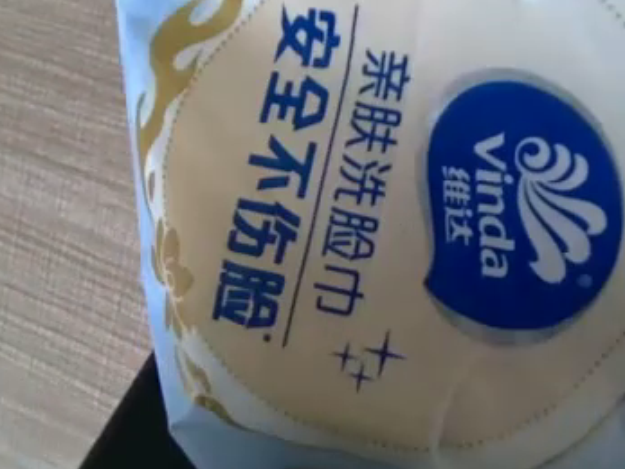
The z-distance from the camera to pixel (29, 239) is 8.2 inches.
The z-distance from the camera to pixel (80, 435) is 8.2 inches.
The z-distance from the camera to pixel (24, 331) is 8.4 inches.
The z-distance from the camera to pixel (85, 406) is 8.1 inches.
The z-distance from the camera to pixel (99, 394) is 8.0 inches.
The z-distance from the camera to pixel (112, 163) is 7.6 inches.
